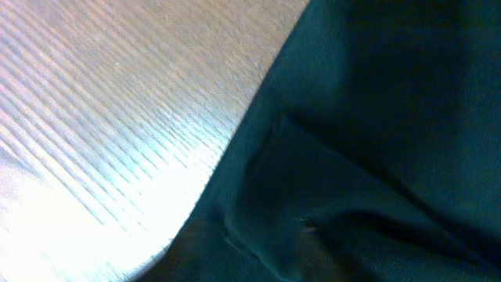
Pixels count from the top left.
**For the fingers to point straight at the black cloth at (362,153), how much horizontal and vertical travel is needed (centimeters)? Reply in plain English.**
Needs 6.2 cm to the right and 0.4 cm up to point at the black cloth at (362,153).

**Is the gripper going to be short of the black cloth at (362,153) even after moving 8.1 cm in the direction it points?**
No

